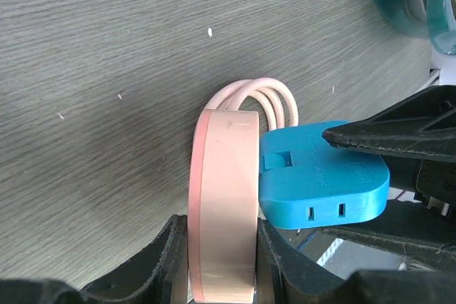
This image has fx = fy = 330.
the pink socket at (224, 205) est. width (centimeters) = 2.7
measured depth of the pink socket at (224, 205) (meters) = 0.126
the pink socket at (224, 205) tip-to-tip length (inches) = 3.3
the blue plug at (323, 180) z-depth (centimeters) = 13.6
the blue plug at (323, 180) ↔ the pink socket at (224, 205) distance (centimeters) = 4.4
